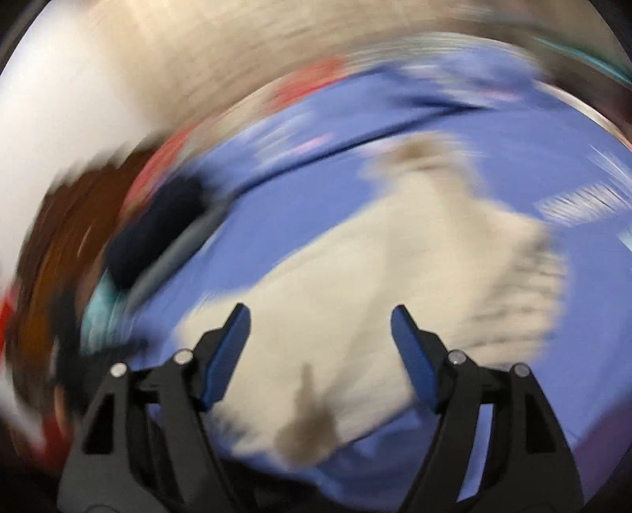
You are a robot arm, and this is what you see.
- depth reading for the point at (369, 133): 505mm
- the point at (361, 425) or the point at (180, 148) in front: the point at (361, 425)
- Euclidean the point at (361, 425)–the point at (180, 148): 1068mm
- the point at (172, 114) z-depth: 1185mm
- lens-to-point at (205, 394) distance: 62mm
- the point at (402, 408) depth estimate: 164mm
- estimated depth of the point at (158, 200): 580mm
